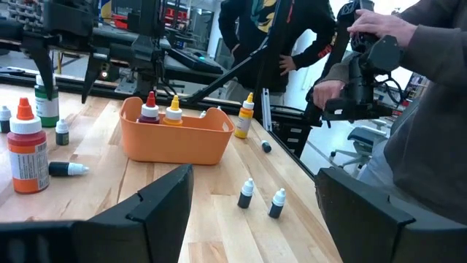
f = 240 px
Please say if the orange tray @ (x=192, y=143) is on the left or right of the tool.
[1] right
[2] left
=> 2
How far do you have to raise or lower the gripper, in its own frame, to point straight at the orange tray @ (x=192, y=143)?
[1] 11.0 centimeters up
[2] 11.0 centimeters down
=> 2
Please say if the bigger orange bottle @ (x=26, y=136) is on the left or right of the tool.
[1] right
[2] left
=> 2
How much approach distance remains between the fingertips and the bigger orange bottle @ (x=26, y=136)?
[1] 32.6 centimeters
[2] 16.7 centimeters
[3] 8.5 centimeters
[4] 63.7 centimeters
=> 2
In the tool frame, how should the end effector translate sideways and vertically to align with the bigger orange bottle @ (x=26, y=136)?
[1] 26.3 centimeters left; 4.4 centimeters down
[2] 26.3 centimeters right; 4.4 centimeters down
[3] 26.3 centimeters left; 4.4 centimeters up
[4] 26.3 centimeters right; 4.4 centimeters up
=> 1
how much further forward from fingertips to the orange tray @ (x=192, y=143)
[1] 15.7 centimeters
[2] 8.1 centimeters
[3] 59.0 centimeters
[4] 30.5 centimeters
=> 4
